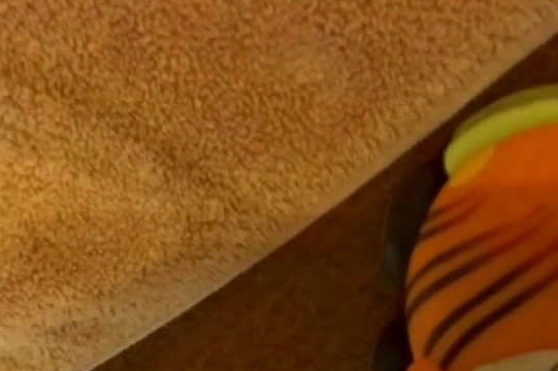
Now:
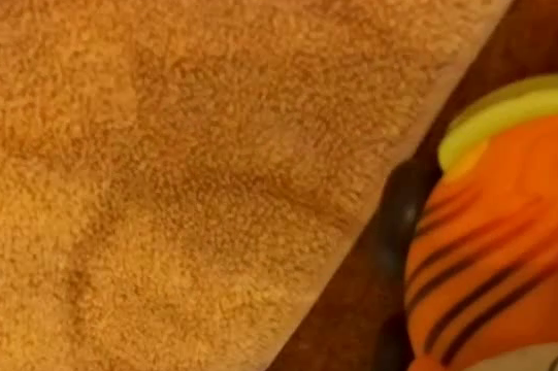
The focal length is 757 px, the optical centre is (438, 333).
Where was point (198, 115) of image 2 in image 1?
[229, 6]
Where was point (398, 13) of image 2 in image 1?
out of view
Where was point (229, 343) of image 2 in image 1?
[181, 256]
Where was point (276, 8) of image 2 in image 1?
out of view
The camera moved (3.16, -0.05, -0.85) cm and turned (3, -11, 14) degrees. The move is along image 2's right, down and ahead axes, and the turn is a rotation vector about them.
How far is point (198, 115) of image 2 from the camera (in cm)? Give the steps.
Same point in image 1: (229, 6)
Lens distortion: small
Corrected for the turn = (229, 6) rotated by (-3, 11, -14) degrees = (317, 103)
Shift in x = 317 - 198 = 119 px
Pixels from centre = 317 - 438 = -121 px
Depth = (focal length × move right - pixels from centre × move ahead) / shift = (757 × 3.16 - (-121) × (-0.85)) / 119 = (2392.12 - 102.85) / 119 = 2289.27 / 119 = 19.2 cm
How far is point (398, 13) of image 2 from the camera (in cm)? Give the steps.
Same point in image 1: out of view, so can't triangulate
Estimated depth ≈ 16.8 cm
